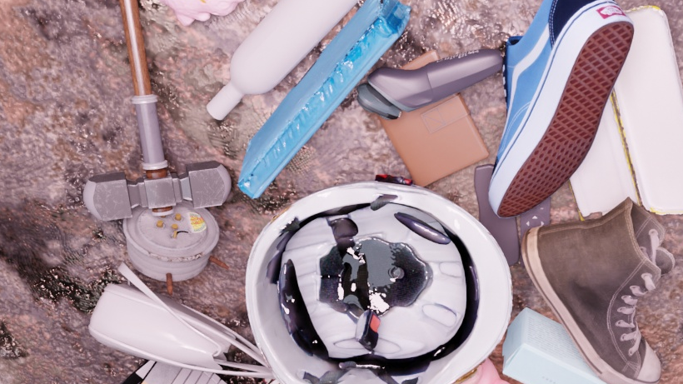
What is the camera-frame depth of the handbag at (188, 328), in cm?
90.6
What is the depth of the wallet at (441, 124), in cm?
78.0
